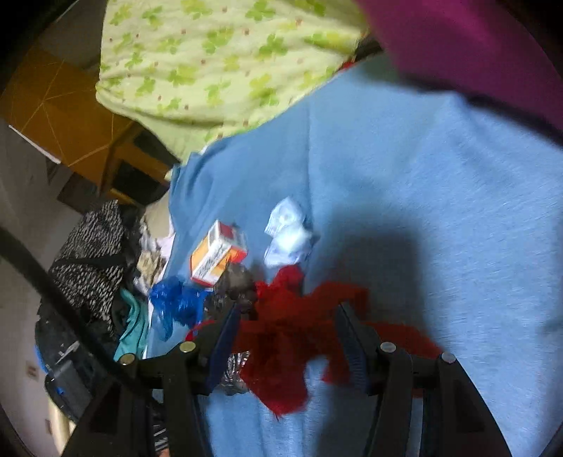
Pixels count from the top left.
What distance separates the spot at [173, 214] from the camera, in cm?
57.2cm
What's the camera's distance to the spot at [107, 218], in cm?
75.1cm
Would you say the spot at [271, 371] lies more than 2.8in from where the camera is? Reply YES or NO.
YES
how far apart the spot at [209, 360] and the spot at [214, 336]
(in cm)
1.4cm
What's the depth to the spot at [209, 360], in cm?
7.2cm
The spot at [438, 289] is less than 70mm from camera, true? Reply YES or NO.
NO
